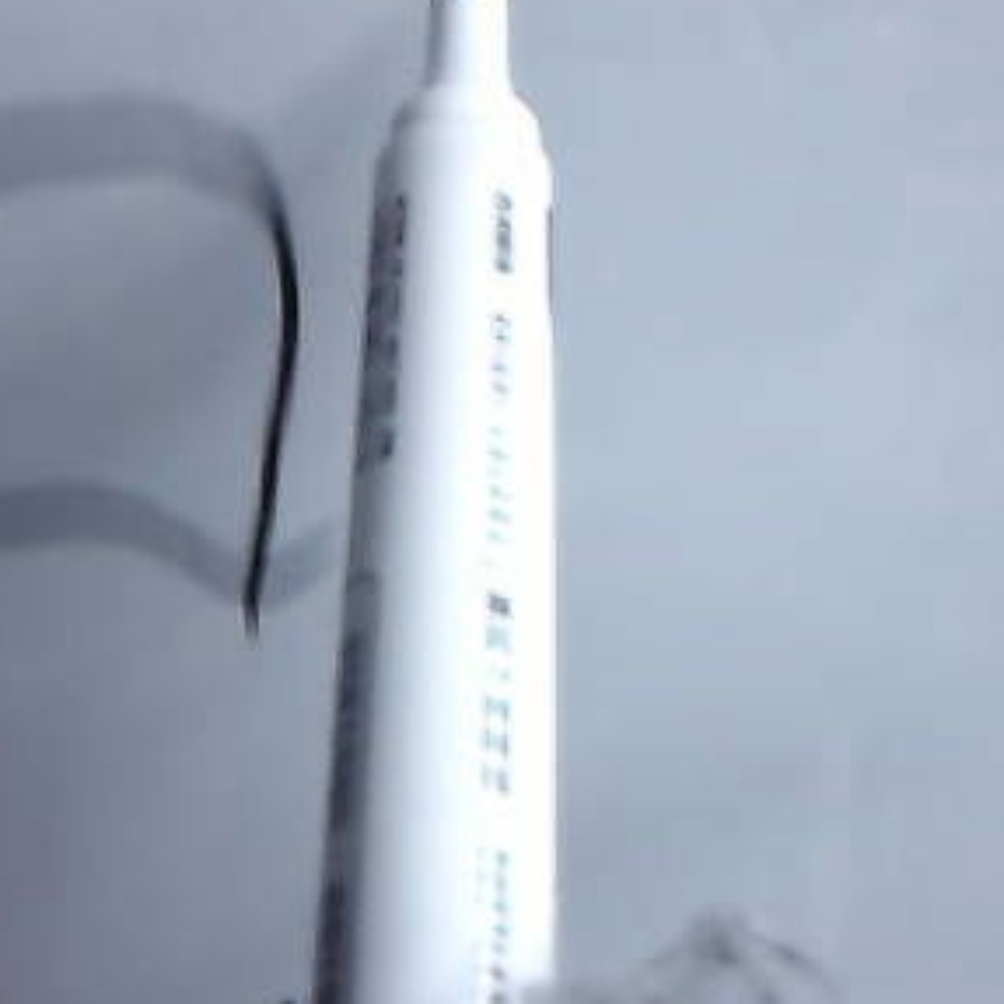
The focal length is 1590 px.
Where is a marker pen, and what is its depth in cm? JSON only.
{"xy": [435, 942], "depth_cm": 8.6}
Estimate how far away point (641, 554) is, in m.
0.217
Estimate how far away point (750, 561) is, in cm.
21.5
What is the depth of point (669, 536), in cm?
21.5
